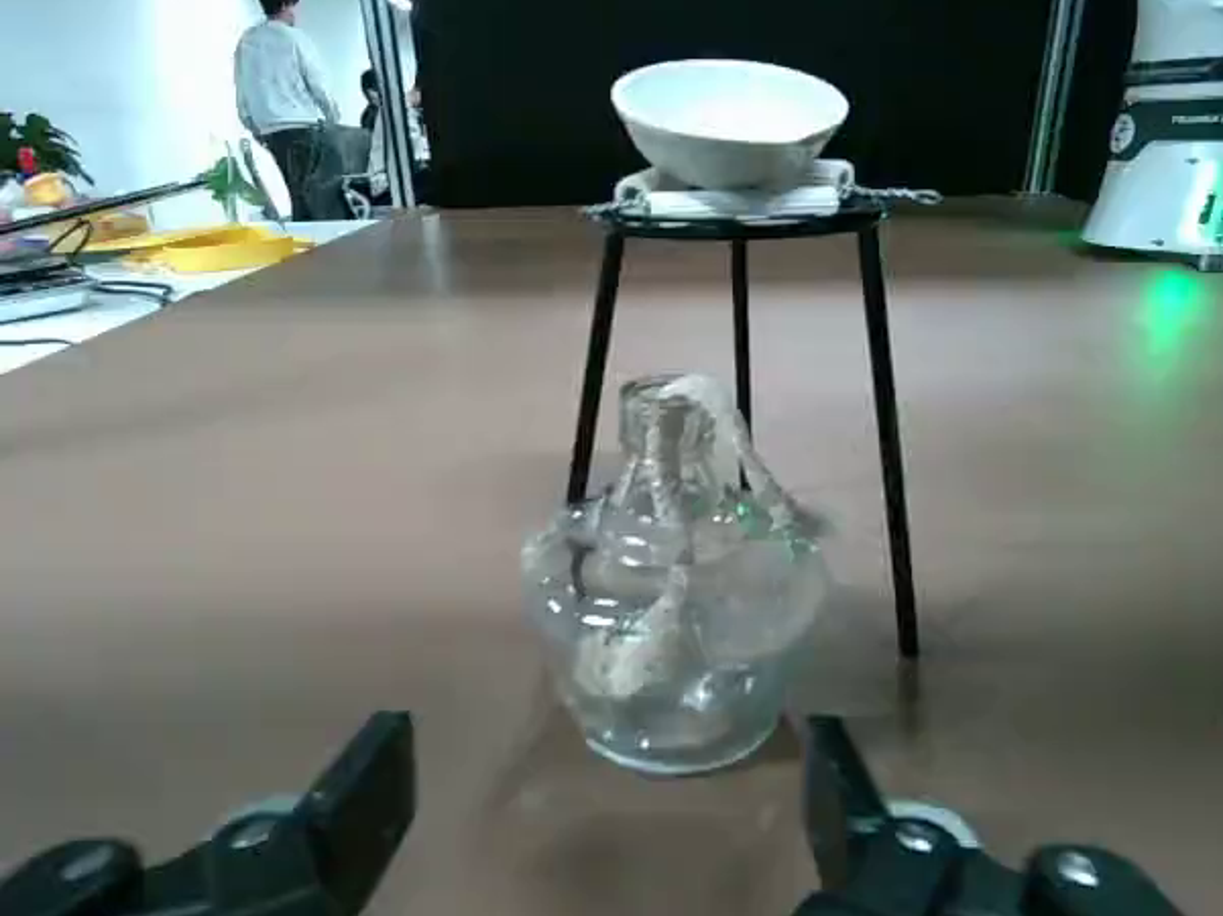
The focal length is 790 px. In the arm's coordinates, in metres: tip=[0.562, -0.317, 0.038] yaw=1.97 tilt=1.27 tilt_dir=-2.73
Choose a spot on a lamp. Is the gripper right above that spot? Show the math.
Lamp: at (676, 682)
Where the gripper would land: (625, 871)
Gap right in the image: about 0.013 m
Gap up in the image: about 0.030 m
Image right, in the arm's axes = (cos(yaw), sin(yaw)) = (cos(1.97), sin(1.97)) = (-0.389, 0.921)
Image up, in the arm's axes = (-sin(yaw), cos(yaw)) = (-0.921, -0.389)
Move = gap right * image right + gap up * image up = 0.013 * (-0.389, 0.921) + 0.030 * (-0.921, -0.389) = (-0.033, 0.000) m
New position = tip + move = (0.562, -0.317) + (-0.033, 0.000) = (0.529, -0.317) m
Length of the move = sqrt((-0.033)^2 + 0.000^2) = 0.033 m
Lined up (within 0.02 m)? 0.033 >= 0.02, so no
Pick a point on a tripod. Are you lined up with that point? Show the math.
Tripod: at (888, 467)
Where the gripper would land: (625, 871)
Gap right in the image: about 0.075 m
Gap up in the image: about 0.085 m
Image right, in the arm's axes = (cos(yaw), sin(yaw)) = (cos(1.97), sin(1.97)) = (-0.389, 0.921)
Image up, in the arm's axes = (-sin(yaw), cos(yaw)) = (-0.921, -0.389)
Move = gap right * image right + gap up * image up = 0.075 * (-0.389, 0.921) + 0.085 * (-0.921, -0.389) = (-0.107, 0.036) m
New position = tip + move = (0.562, -0.317) + (-0.107, 0.036) = (0.455, -0.281) m
Length of the move = sqrt((-0.107)^2 + 0.036^2) = 0.113 m
Lined up (within 0.02 m)? 0.113 >= 0.02, so no
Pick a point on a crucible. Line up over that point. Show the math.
Crucible: at (729, 137)
Where the gripper would land: (625, 871)
Gap right in the image: about 0.031 m
Gap up in the image: about 0.097 m
Image right, in the arm's axes = (cos(yaw), sin(yaw)) = (cos(1.97), sin(1.97)) = (-0.389, 0.921)
Image up, in the arm's axes = (-sin(yaw), cos(yaw)) = (-0.921, -0.389)
Move = gap right * image right + gap up * image up = 0.031 * (-0.389, 0.921) + 0.097 * (-0.921, -0.389) = (-0.101, -0.009) m
New position = tip + move = (0.562, -0.317) + (-0.101, -0.009) = (0.461, -0.326) m
Length of the move = sqrt((-0.101)^2 + (-0.009)^2) = 0.101 m
Lined up already (within 0.02 m)? 0.101 >= 0.02, so no
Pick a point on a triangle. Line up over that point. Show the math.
Triangle: at (713, 204)
Where the gripper would land: (625, 871)
Gap right in the image: about 0.027 m
Gap up in the image: about 0.095 m
Image right, in the arm's axes = (cos(yaw), sin(yaw)) = (cos(1.97), sin(1.97)) = (-0.389, 0.921)
Image up, in the arm's axes = (-sin(yaw), cos(yaw)) = (-0.921, -0.389)
Move = gap right * image right + gap up * image up = 0.027 * (-0.389, 0.921) + 0.095 * (-0.921, -0.389) = (-0.098, -0.012) m
New position = tip + move = (0.562, -0.317) + (-0.098, -0.012) = (0.464, -0.329) m
Length of the move = sqrt((-0.098)^2 + (-0.012)^2) = 0.099 m
Lined up already (within 0.02 m)? 0.099 >= 0.02, so no
